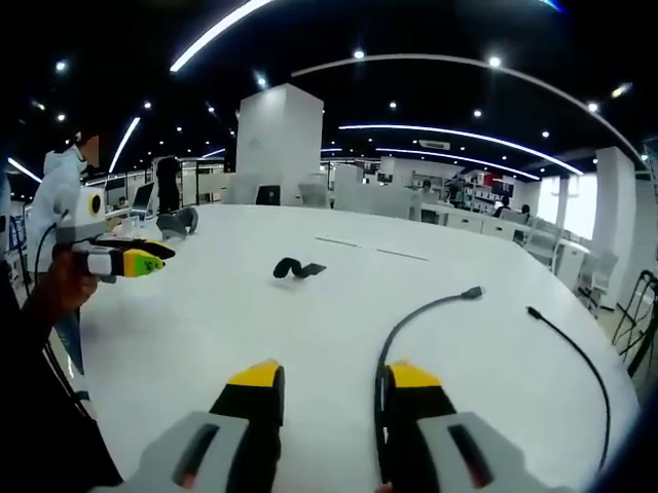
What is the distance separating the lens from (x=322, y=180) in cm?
274.2

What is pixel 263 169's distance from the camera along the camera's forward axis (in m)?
2.867

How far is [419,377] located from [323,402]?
0.092 meters

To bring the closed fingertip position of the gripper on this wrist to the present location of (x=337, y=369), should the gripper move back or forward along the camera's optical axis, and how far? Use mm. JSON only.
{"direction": "forward", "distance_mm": 45}

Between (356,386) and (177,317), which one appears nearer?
(356,386)

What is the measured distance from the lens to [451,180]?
486.7cm

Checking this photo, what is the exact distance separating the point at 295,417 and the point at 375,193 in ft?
4.021

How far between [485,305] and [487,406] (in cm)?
19.5

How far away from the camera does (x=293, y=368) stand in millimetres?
171

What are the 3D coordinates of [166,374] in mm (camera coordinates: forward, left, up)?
(133, 150, -103)

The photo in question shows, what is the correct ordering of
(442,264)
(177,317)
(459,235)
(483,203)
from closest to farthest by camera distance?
(177,317) < (442,264) < (459,235) < (483,203)

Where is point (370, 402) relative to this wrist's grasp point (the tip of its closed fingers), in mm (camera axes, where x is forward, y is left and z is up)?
(10, -19, -52)

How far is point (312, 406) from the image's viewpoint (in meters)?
0.134

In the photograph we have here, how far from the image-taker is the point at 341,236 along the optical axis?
2.012ft

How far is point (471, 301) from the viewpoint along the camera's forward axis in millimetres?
281

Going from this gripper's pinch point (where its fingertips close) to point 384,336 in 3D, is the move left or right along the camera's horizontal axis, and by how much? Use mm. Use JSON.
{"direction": "right", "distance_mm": 45}

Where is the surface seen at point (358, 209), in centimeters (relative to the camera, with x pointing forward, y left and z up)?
(126.0, -16.2, 31.3)

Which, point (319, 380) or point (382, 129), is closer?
point (319, 380)

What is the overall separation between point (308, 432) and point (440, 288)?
0.982 feet

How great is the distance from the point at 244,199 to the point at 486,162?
21.348 ft

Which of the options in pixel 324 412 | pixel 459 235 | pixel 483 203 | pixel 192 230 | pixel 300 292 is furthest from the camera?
pixel 483 203

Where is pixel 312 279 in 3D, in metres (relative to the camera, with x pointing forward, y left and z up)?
(0.344, 0.031, -0.030)

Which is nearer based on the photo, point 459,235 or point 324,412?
point 324,412

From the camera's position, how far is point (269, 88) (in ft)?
7.820

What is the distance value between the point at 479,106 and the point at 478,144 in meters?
2.175

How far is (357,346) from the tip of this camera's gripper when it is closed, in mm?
81

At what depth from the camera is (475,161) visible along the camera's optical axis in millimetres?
4706
